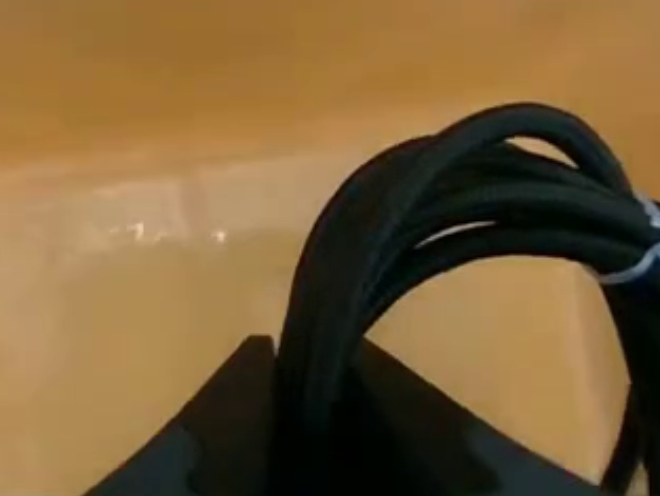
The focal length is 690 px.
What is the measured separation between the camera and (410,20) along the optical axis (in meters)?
0.137

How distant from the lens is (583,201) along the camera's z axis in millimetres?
109

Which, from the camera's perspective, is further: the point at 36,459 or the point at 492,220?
the point at 36,459

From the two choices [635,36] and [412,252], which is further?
[635,36]

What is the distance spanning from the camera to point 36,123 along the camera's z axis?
136mm

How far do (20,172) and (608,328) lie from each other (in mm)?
145

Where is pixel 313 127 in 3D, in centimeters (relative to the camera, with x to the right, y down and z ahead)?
(-0.5, -2.8, 16.2)

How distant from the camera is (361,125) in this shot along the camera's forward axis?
0.541ft

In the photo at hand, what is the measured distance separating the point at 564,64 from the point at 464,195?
0.245ft

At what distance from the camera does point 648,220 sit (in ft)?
0.369

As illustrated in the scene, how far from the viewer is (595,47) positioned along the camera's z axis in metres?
0.156

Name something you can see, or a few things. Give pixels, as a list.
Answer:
- black cable [545,283]

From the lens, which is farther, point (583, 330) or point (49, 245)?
point (583, 330)

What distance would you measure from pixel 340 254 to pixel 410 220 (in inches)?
0.48

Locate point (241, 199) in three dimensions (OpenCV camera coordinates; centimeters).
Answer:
(-2.1, -1.1, 15.6)

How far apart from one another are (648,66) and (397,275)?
86 mm

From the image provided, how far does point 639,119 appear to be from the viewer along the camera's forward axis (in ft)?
0.530

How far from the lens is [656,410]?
0.404ft
